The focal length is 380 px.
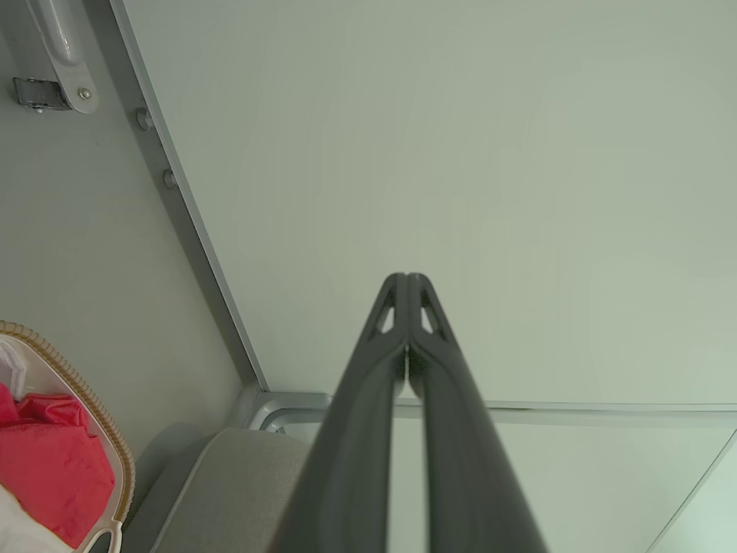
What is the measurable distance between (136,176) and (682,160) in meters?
0.867

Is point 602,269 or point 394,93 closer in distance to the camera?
point 394,93

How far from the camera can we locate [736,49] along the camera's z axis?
40.4cm

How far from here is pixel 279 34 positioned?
0.510 metres

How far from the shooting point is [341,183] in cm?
62.0

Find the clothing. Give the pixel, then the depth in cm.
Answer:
[4,453], 32.0 cm

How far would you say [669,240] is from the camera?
558mm

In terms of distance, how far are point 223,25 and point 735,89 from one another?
702mm

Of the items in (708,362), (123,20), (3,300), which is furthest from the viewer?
(708,362)

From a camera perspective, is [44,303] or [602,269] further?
[602,269]

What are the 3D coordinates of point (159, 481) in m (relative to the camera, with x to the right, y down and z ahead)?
(-0.373, 0.366, 0.686)

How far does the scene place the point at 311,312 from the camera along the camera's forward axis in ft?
2.590

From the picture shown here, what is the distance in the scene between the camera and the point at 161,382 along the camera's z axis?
0.704 metres

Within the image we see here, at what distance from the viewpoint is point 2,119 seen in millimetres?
449

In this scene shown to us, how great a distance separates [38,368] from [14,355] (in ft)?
0.091

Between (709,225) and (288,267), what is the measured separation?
0.723 meters

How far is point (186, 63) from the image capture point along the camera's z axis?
55.2 centimetres

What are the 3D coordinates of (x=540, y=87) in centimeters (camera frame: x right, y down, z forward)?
(23.8, -26.2, 48.4)
